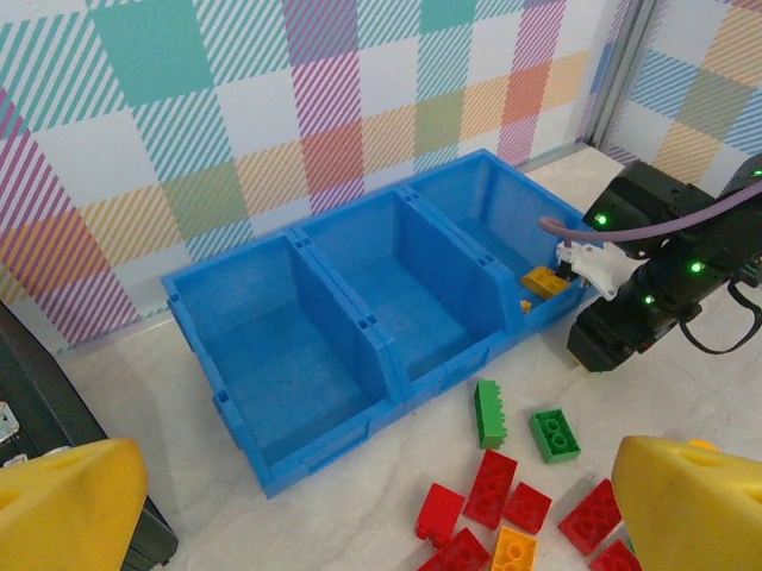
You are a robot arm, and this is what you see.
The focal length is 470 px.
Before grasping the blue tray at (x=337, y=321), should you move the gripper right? No.
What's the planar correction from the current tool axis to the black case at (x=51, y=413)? Left 20.2 cm; down 12.5 cm.
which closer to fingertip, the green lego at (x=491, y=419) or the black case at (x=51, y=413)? The black case.
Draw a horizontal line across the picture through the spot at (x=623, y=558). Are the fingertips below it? No.
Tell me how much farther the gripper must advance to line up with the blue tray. 36.9 cm.
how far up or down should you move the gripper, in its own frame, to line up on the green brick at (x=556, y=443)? Down 27.7 cm.
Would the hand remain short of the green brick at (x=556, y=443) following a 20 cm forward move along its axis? Yes.
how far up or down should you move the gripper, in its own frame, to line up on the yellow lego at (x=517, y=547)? Down 30.5 cm.
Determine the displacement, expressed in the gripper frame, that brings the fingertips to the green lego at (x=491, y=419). Right 11.8 cm; down 25.4 cm; forward 29.6 cm.
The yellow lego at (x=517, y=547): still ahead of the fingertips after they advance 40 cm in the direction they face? No.
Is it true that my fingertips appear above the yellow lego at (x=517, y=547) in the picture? Yes.
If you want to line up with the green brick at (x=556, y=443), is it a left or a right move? Right.
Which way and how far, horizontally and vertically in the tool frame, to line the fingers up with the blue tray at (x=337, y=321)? Left 3.9 cm; down 18.2 cm.
